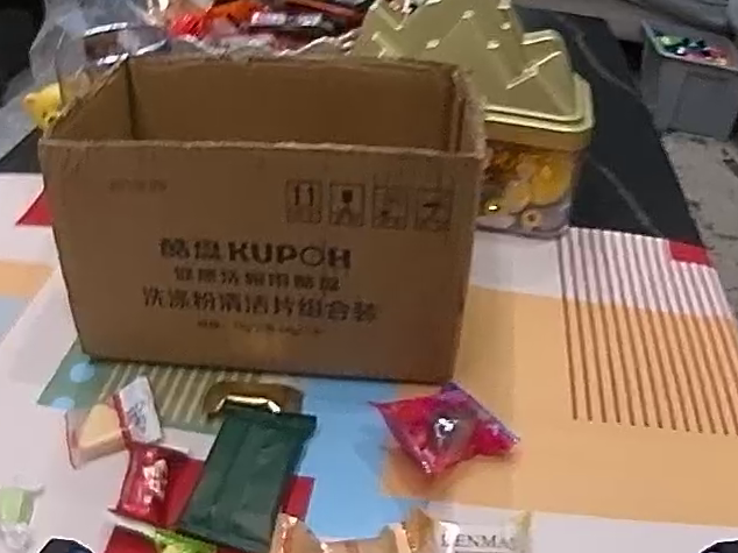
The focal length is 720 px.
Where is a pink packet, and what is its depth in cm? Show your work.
Location: (445, 426)
Edges: (435, 393), (460, 463)
Size in pixels = sqrt((460 - 435)**2 + (463 - 393)**2) = 74 px
Physical size ~ 3.9 cm
Depth = focal length * physical size / size in pixels = 720 * 3.9 / 74 = 37.9 cm
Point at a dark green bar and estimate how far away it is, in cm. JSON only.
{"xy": [250, 472], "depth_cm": 36.3}
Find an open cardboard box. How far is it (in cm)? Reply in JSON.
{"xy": [270, 252], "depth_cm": 36.5}
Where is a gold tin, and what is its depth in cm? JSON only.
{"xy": [519, 112], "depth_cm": 50.0}
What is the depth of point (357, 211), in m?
0.348
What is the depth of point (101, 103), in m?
0.411
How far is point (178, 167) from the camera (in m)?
0.335
